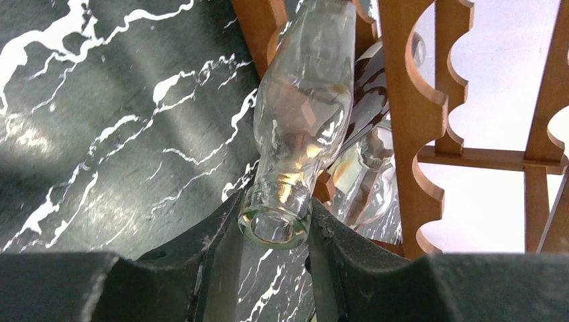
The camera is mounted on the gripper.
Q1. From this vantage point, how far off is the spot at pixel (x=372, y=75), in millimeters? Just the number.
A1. 346

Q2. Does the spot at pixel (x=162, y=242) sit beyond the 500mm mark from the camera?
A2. no

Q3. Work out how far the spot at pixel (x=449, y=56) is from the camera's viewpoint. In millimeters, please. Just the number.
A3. 362

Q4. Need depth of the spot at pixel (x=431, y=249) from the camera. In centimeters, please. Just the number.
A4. 31.8

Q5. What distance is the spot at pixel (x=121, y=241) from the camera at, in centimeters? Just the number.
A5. 18.0

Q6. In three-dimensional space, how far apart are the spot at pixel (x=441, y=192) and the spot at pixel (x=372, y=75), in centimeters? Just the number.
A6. 16.2

